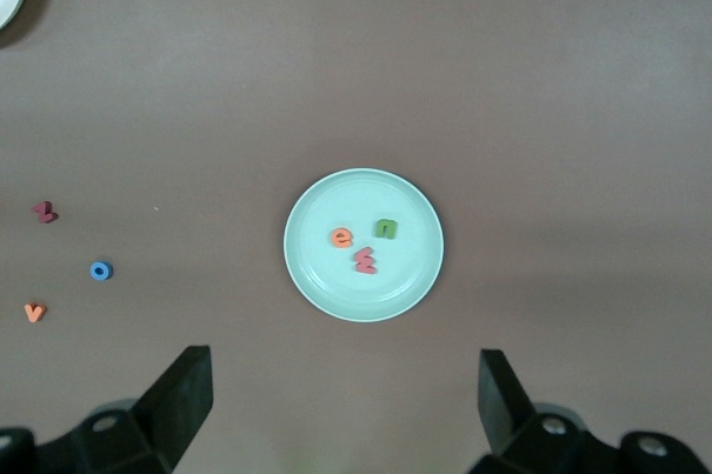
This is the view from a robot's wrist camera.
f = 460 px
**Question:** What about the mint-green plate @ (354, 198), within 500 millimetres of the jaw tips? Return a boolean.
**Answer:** True

